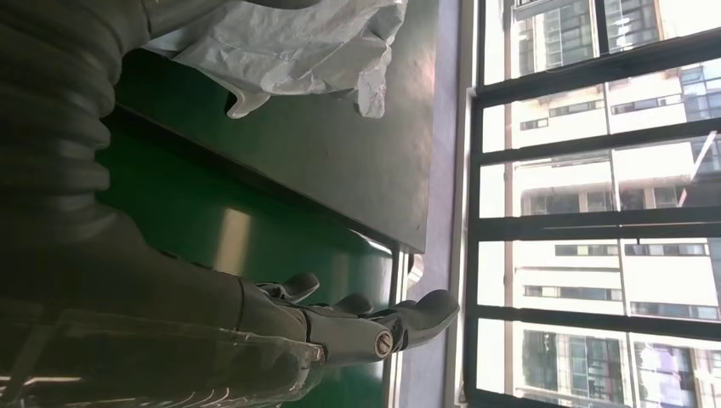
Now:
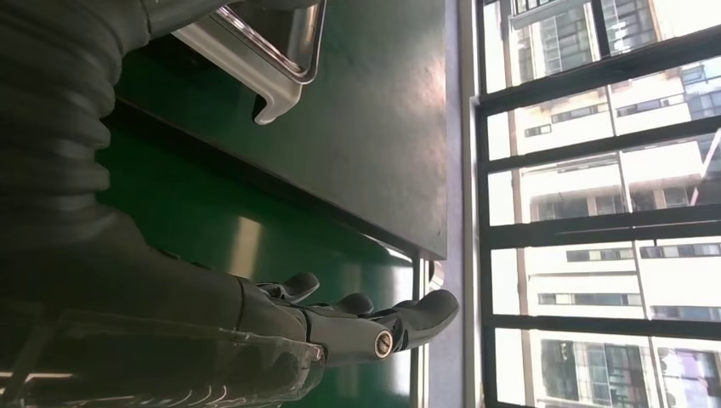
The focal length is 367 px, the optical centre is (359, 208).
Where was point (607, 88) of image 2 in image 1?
[604, 85]
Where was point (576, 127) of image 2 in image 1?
[572, 122]
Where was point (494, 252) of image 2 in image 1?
[482, 244]
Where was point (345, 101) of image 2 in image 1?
[328, 96]
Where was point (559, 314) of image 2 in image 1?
[543, 308]
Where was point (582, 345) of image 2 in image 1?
[564, 337]
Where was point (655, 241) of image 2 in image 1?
[639, 241]
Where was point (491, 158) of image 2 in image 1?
[485, 150]
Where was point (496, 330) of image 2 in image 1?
[480, 320]
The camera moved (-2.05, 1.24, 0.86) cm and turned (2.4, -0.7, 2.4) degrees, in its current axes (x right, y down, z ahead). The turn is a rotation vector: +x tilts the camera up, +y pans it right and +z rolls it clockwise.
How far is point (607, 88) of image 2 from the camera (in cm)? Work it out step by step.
Same point in image 1: (604, 85)
Lens distortion: small
Without the rotation = (604, 85) rotated by (-2.4, 0.7, -2.4) degrees = (602, 91)
Disparity in x = 602 - 607 = -5 px, too small to triangulate
Depth by eye ≈ 240.4 cm
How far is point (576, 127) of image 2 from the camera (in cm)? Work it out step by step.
Same point in image 1: (572, 122)
Lens distortion: small
Without the rotation = (572, 122) rotated by (-2.4, 0.7, -2.4) degrees = (573, 129)
Disparity in x = 573 - 576 = -3 px, too small to triangulate
Depth by eye ≈ 246.4 cm
